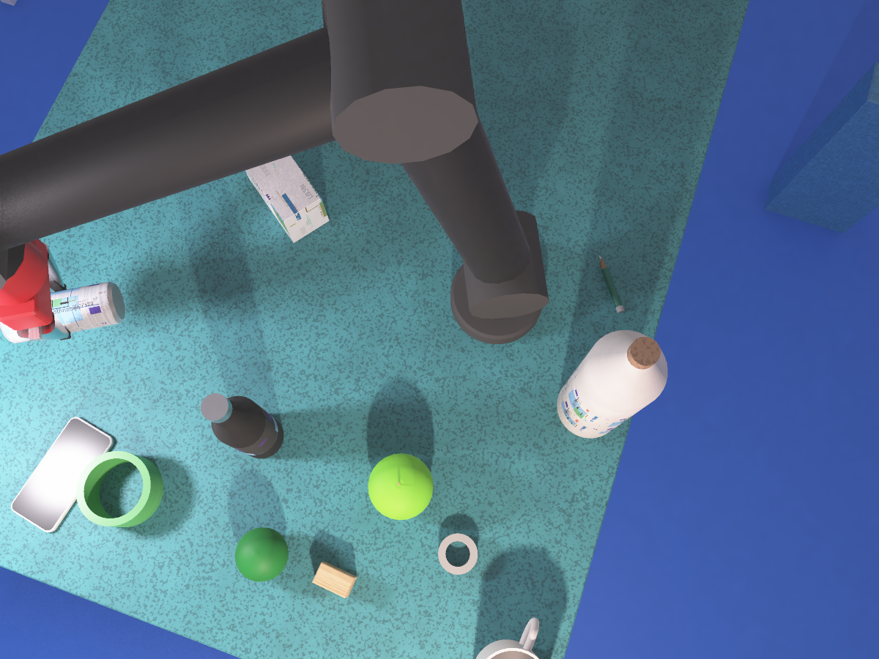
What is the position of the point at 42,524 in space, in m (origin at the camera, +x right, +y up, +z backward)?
(-0.523, -0.257, -1.024)

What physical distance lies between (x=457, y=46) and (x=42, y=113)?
6.867 feet

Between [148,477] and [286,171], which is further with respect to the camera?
[286,171]

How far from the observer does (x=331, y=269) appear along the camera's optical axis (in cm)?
112.9

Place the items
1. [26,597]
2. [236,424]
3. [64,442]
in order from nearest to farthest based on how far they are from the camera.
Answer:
[236,424]
[64,442]
[26,597]

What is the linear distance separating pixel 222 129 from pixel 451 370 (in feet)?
1.934

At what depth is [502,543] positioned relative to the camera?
3.360ft

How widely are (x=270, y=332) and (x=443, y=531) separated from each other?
0.367 meters

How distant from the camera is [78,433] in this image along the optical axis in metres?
1.057

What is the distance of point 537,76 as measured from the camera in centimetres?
121.6

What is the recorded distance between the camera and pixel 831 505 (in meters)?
1.913

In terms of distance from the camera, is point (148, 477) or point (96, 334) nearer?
point (148, 477)

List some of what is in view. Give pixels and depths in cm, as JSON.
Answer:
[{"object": "bottle", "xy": [243, 425], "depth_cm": 89.9}]

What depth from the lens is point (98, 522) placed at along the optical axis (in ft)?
3.236

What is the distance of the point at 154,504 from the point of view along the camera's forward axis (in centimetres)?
102.3

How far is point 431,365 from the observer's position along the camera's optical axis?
1090mm

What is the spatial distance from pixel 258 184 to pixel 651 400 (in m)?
0.606

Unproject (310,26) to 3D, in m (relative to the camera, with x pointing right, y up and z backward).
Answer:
(-0.205, 0.483, -1.241)
